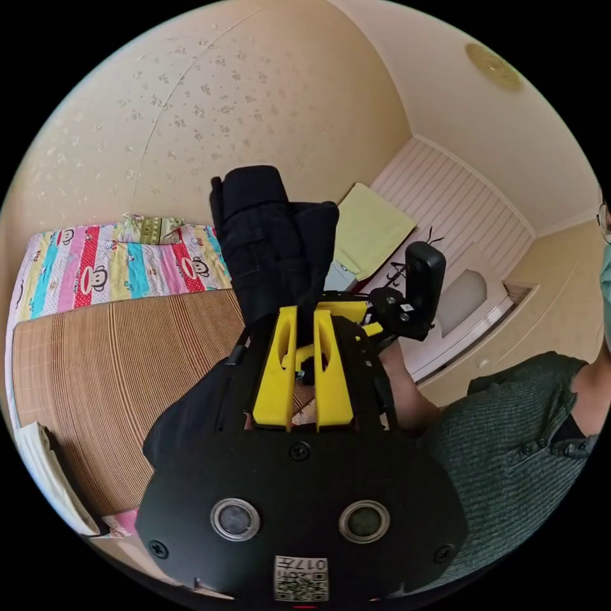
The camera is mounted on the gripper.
When you look at this picture and think about how far things are from the camera, which would you say is nearer, the spot at pixel <191, 368> or the spot at pixel <378, 271>?
spot at pixel <191, 368>
When you look at this picture and think about how far things are from the camera, which would you say is nearer, the spot at pixel <359, 251> or the spot at pixel <222, 282>?
spot at pixel <222, 282>
When you look at this picture and think about how far things are from the camera, which would you say is nearer, the spot at pixel <292, 198> or the spot at pixel <175, 330>?
spot at pixel <175, 330>
So how far away from us is the spot at pixel <193, 326> in this picture in inches? Digits only.
29.9
How far apart are the spot at pixel <222, 282> and the spot at pixel <292, 198> in real space, point to point in inches? Digits only.
49.8
Please estimate how far the spot at pixel <359, 251> lies from the spot at pixel <175, 330>. Report lengths in inches. Digits only.
81.3
